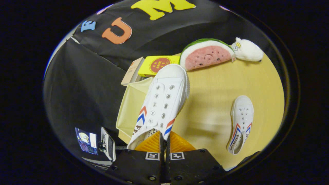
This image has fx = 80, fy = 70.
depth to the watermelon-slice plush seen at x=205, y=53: 30 cm
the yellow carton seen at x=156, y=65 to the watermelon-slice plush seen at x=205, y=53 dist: 29 cm
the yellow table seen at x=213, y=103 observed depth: 30 cm
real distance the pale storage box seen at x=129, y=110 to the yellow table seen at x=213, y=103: 41 cm
